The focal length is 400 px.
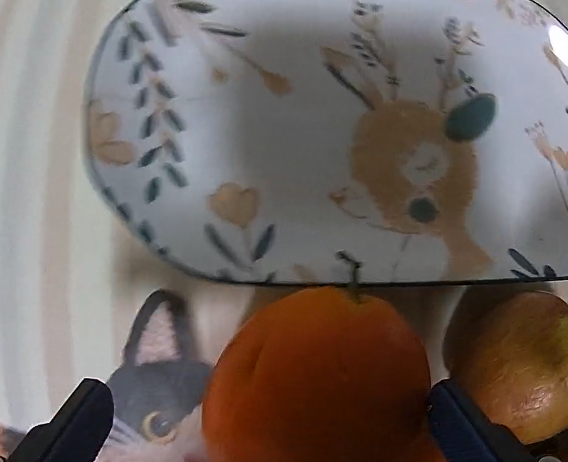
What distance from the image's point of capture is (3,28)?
170 millimetres

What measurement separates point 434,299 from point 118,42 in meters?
0.181

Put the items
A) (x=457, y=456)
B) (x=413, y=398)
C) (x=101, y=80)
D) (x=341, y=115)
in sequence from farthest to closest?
(x=341, y=115) > (x=101, y=80) > (x=413, y=398) > (x=457, y=456)

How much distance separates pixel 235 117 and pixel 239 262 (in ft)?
0.211

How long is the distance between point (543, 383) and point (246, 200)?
0.137 meters

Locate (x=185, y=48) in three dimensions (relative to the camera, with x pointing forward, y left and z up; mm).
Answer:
(165, 44, 84)

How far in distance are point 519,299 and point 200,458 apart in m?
0.154

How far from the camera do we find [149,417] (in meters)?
0.156

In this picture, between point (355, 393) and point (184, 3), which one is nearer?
point (355, 393)

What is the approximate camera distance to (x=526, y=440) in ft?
0.391

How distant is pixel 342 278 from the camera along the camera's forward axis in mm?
142

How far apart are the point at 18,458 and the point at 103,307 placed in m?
0.103

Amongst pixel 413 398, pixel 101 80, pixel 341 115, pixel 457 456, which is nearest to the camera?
pixel 457 456

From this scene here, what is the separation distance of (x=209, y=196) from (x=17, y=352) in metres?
0.121

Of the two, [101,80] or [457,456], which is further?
[101,80]

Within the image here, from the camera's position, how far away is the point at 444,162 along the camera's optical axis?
6.70 inches

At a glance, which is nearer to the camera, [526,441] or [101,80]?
[526,441]

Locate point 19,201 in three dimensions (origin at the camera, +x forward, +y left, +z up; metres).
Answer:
(0.162, 0.128, 0.017)

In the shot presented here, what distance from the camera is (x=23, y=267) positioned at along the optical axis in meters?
0.159

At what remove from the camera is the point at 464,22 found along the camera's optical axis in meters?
0.175

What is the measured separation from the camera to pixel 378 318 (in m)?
0.115

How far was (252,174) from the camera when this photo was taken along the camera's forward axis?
163mm

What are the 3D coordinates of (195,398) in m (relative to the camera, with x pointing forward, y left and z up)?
(0.159, 0.038, -0.072)
